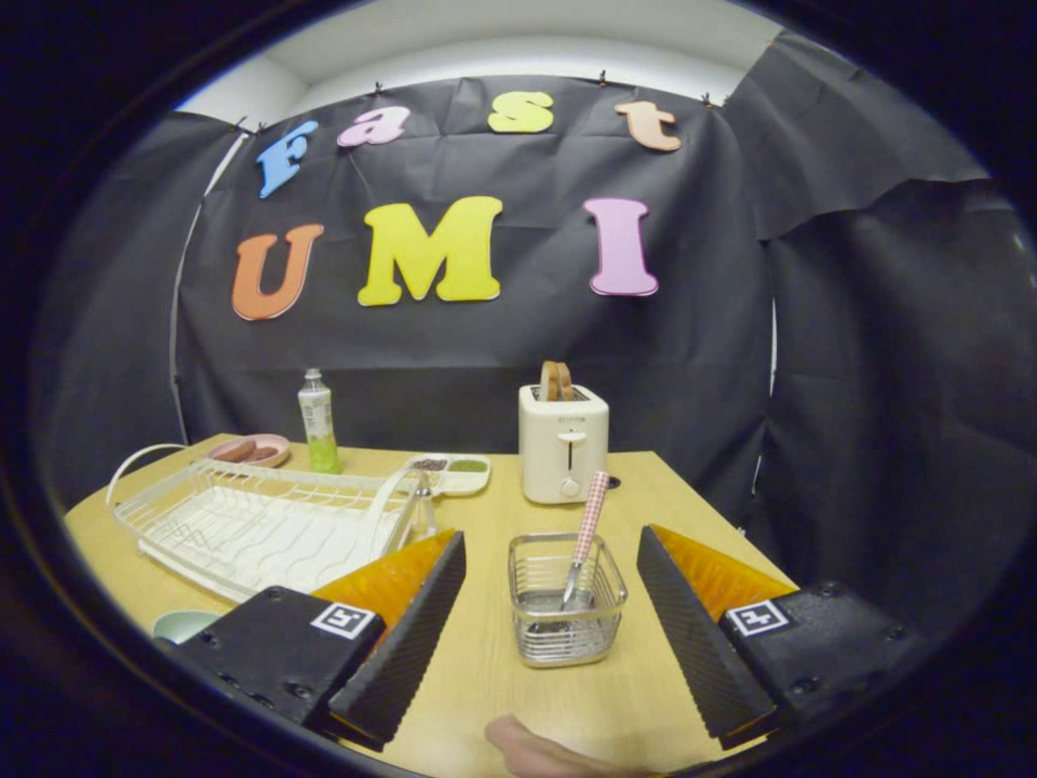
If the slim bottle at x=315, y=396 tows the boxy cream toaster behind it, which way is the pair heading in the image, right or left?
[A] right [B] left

B

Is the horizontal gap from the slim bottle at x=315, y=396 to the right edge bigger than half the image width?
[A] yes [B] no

A

